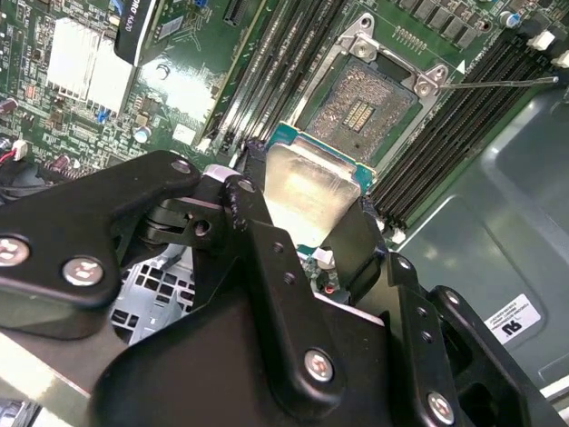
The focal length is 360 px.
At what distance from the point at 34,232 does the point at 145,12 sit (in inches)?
4.47

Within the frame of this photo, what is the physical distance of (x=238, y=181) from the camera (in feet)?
0.372

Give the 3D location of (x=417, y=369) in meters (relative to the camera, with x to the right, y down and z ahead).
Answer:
(0.027, 0.032, 0.073)

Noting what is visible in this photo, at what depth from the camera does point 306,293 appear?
0.252 ft

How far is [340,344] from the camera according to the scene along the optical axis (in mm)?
79

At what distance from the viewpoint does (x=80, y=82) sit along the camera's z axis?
8.45 inches

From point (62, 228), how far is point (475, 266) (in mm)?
221

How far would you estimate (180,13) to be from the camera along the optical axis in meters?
0.167

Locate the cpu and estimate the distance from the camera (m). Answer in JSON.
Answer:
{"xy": [309, 186], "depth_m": 0.145}

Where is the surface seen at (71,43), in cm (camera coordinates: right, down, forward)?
(-12.2, -9.7, 20.2)

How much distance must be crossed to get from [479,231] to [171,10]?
0.211 meters

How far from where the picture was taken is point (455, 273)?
0.231 m

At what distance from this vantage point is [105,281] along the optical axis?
2.41 inches

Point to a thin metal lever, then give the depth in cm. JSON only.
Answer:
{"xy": [500, 83], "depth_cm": 21.7}

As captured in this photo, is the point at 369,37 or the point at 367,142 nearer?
the point at 369,37

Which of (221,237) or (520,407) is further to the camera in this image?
(221,237)

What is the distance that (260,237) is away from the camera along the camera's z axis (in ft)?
0.282

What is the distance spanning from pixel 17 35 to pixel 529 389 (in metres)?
0.287

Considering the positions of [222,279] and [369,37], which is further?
[369,37]
